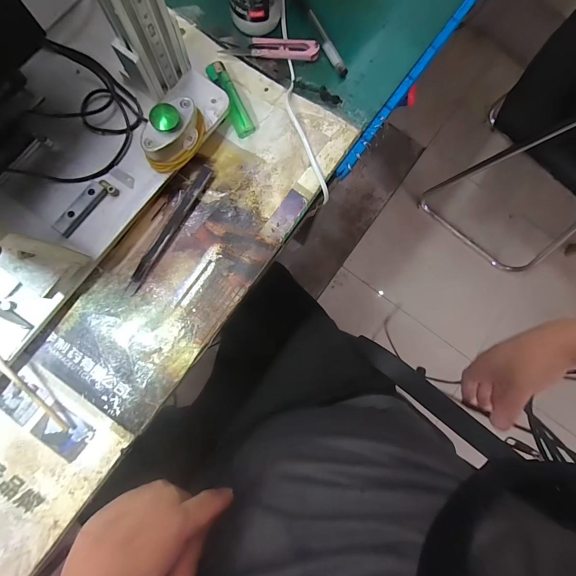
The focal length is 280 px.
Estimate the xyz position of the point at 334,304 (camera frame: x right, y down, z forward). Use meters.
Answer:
(0.165, 0.058, 0.996)

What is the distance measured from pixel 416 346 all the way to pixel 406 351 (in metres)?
0.04

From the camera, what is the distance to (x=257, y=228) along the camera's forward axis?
0.872ft

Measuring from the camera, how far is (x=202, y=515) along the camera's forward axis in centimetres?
19.3

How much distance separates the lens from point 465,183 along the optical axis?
111.4cm

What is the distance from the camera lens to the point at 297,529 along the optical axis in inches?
8.63

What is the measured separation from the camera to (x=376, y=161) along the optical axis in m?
1.05

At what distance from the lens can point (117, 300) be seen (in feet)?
0.83

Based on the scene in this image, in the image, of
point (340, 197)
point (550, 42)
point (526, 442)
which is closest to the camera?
point (526, 442)

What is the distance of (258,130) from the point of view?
27.8 cm

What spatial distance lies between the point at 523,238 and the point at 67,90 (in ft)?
4.71

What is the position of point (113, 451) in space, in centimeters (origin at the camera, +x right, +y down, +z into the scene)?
(-14.9, 13.9, 23.7)

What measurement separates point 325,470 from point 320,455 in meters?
0.02

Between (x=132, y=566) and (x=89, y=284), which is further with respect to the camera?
(x=89, y=284)

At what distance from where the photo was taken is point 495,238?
3.822ft

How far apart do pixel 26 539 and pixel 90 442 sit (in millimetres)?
83

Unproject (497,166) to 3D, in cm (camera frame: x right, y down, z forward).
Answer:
(78.3, -45.3, 104.0)

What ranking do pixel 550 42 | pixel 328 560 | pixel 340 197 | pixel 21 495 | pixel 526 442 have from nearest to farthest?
pixel 328 560 < pixel 21 495 < pixel 526 442 < pixel 550 42 < pixel 340 197

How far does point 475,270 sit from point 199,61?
111.0 cm

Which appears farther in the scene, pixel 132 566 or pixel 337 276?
pixel 337 276

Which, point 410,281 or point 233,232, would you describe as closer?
point 233,232

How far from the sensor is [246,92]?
286 mm

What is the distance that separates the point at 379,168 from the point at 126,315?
1069 millimetres
